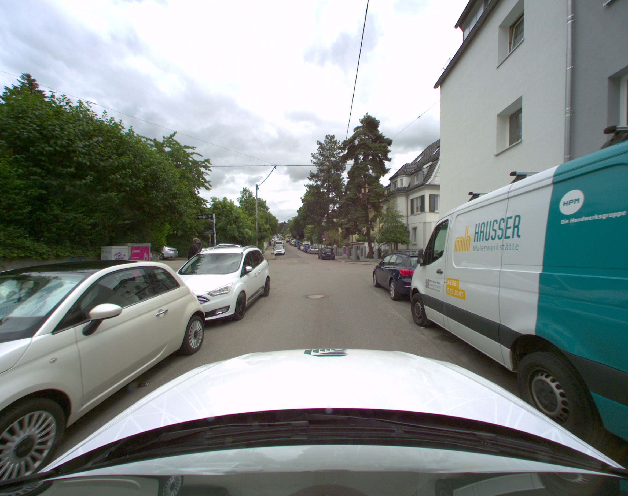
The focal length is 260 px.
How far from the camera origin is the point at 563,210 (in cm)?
205

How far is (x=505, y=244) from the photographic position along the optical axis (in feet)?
8.83

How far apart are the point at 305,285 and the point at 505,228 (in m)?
8.67

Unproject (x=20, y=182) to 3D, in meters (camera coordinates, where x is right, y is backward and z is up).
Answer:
(-6.53, -6.05, 1.45)

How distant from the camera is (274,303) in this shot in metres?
7.58

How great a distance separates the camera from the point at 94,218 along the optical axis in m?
7.53

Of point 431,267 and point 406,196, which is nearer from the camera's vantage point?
point 431,267

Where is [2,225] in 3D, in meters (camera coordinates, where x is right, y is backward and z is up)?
(-6.65, -5.79, 0.46)

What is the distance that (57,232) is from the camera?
6.98m

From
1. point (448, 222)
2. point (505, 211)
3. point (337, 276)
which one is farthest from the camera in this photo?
point (337, 276)

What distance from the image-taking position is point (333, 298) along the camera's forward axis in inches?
318

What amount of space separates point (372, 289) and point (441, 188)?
21.1 feet

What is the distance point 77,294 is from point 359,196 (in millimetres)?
34472

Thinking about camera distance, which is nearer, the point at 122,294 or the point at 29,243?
the point at 122,294

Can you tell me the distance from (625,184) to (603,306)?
796mm

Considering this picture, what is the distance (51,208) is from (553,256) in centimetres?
982

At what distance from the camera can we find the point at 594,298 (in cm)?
173

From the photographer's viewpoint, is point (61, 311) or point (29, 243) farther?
point (29, 243)

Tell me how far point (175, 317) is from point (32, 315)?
144 centimetres

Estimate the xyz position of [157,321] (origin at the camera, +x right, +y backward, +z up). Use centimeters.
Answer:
(-189, -323, -89)

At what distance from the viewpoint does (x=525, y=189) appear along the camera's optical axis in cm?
249

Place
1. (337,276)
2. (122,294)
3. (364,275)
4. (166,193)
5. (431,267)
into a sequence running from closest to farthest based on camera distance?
(122,294) < (431,267) < (166,193) < (337,276) < (364,275)

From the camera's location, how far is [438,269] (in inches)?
172
